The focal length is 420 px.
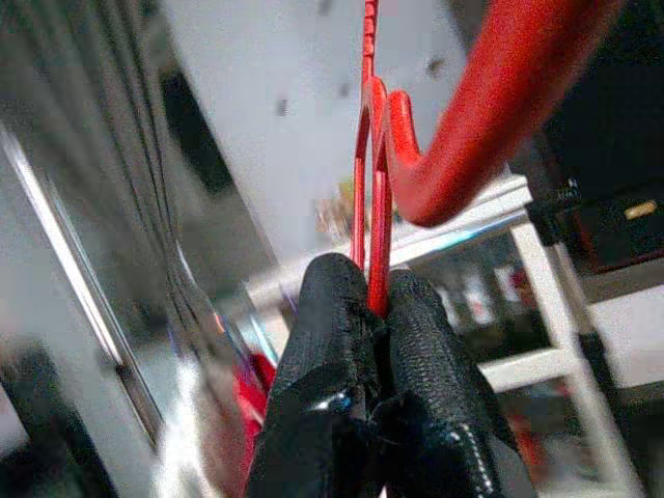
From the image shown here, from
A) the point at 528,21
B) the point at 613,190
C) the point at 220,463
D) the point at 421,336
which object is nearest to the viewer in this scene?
the point at 528,21

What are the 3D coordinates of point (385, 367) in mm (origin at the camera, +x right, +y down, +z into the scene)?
(8, 20, 68)

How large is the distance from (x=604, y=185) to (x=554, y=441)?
601 millimetres

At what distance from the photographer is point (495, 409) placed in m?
0.061

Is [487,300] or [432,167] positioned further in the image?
[487,300]

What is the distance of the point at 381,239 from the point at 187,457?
54.2 centimetres

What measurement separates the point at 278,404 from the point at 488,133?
1.84 inches

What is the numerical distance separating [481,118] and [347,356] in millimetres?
37

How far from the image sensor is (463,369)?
63 millimetres

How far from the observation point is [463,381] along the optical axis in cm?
6.1

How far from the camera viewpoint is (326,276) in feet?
0.264

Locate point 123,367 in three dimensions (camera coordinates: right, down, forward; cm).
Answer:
(-38.0, 22.3, 75.8)

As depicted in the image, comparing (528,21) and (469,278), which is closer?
(528,21)

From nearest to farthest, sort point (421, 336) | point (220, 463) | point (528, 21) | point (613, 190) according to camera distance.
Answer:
point (528, 21) → point (421, 336) → point (220, 463) → point (613, 190)

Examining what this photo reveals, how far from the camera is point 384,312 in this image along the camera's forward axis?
0.253ft

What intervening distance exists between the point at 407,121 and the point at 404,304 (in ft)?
0.112

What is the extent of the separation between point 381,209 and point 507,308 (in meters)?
0.942

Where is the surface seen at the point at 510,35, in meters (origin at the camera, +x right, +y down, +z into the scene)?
(0.019, -0.023, 0.046)

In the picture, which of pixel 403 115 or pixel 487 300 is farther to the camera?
pixel 487 300

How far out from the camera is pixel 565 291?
475 millimetres

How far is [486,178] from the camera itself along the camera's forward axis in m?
0.058

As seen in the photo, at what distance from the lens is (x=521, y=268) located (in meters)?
0.903

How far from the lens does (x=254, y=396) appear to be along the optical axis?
53.1 cm
